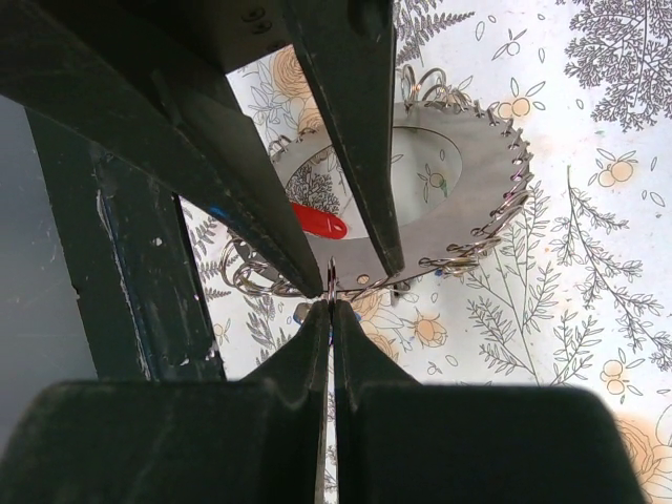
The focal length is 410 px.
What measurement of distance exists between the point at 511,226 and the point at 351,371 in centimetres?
17.9

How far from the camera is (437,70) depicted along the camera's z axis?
23.4cm

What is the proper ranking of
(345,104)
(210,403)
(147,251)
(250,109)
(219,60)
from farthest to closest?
1. (147,251)
2. (250,109)
3. (219,60)
4. (345,104)
5. (210,403)

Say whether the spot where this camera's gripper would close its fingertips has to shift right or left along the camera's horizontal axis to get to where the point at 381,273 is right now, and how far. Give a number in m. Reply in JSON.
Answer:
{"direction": "right", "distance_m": 0.019}

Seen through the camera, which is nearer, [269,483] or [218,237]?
[269,483]

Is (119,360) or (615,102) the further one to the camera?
(119,360)

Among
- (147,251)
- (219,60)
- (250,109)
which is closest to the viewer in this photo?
(219,60)

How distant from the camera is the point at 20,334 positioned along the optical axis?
1.212 ft

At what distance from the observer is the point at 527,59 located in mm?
219

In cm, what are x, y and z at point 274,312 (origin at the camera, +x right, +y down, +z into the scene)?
(-4.2, 3.8, 28.3)

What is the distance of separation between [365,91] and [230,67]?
6.7 cm

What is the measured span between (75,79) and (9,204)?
377 mm

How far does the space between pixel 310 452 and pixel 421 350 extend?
211 millimetres

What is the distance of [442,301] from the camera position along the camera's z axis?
0.246 metres

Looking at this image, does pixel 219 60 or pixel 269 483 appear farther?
pixel 219 60

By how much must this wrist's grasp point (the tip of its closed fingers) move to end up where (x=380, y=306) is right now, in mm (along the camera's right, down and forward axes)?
(29, 12, 110)

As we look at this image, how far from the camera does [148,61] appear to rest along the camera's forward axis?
7.4 cm

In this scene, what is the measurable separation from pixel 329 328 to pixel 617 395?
0.195 meters

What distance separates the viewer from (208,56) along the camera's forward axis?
0.114 m

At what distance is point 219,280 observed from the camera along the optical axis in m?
0.293

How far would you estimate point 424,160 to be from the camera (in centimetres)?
24.2

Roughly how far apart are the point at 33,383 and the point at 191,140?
402 mm

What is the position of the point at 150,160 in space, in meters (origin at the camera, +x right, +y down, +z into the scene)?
(-0.039, -0.020, 0.087)

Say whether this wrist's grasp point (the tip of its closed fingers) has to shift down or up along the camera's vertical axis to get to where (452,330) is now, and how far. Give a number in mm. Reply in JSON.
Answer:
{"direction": "down", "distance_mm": 25}

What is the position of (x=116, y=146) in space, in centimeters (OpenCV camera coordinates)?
(-4.5, -2.2, 8.3)

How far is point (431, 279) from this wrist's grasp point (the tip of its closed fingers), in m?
0.114

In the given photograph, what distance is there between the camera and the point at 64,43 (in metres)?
0.063
